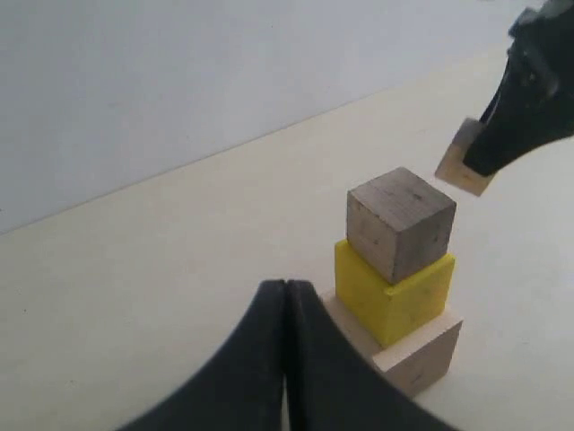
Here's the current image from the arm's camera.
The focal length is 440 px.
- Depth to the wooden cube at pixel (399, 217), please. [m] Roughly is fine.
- 0.27 meters
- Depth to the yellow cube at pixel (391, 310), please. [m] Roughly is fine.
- 0.30 meters
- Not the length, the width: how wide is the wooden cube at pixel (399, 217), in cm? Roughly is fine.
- 7 centimeters
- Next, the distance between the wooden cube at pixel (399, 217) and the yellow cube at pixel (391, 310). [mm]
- 69 millimeters
